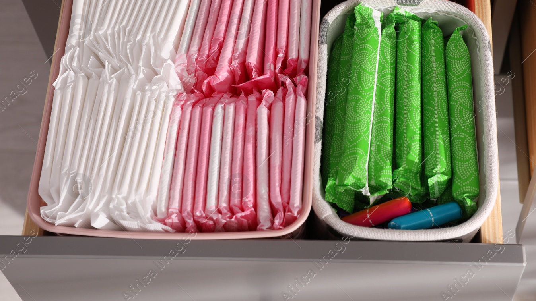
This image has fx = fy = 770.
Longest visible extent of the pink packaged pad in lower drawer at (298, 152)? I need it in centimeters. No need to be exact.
11
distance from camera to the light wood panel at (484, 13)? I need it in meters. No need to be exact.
0.65
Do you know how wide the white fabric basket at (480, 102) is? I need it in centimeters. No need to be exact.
14
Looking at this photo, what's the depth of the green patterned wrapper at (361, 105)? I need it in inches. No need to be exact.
24
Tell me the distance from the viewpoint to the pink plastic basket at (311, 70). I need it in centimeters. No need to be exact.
60
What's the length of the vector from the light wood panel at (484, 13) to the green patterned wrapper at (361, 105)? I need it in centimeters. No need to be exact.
14
